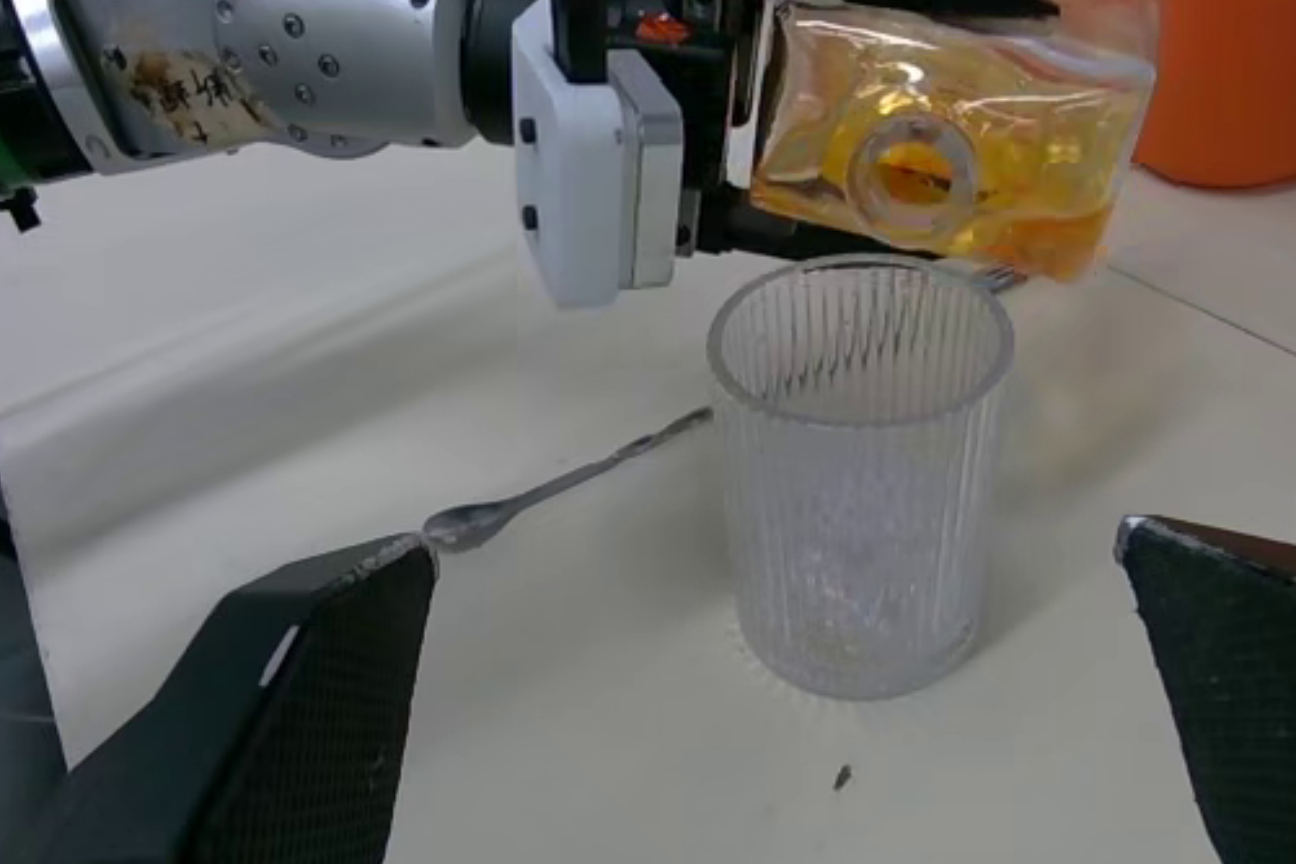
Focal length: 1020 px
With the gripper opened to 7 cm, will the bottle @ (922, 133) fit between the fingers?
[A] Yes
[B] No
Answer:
[A]
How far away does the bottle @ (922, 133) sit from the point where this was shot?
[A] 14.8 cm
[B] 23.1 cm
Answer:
[B]
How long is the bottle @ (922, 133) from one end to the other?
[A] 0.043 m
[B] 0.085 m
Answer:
[B]
